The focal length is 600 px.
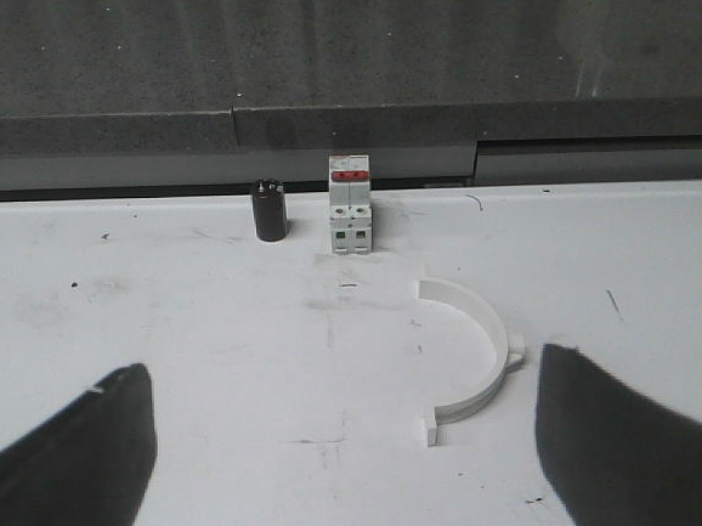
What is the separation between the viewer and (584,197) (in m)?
0.578

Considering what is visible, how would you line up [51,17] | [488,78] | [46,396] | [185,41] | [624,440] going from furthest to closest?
1. [51,17]
2. [185,41]
3. [488,78]
4. [46,396]
5. [624,440]

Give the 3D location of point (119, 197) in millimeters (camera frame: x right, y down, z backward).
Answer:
(-238, -67, -610)

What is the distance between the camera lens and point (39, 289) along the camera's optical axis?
1.645 ft

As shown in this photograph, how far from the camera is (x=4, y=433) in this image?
40.1 cm

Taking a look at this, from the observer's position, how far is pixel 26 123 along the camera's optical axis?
52.9 centimetres

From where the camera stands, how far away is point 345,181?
49.1 centimetres

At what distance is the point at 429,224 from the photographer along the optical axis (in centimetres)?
55.4

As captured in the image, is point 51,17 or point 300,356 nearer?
point 300,356

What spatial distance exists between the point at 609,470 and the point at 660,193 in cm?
55.5

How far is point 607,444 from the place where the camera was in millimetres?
93

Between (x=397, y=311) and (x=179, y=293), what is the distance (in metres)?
0.181

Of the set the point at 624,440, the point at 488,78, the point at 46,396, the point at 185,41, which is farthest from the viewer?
the point at 185,41

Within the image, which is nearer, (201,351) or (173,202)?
(201,351)

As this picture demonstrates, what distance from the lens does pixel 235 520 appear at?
35.6cm

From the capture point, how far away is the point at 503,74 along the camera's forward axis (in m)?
0.560

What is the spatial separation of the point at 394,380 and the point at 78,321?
0.254 m

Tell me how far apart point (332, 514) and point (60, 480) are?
30.1cm

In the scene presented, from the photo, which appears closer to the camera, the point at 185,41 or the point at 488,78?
the point at 488,78

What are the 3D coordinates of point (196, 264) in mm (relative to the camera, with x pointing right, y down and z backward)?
(-135, 1, -521)

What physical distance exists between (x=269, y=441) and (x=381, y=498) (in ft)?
0.266

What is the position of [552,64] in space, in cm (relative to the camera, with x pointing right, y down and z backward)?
(19.1, -18.8, -57.0)

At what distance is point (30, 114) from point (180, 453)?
341 millimetres
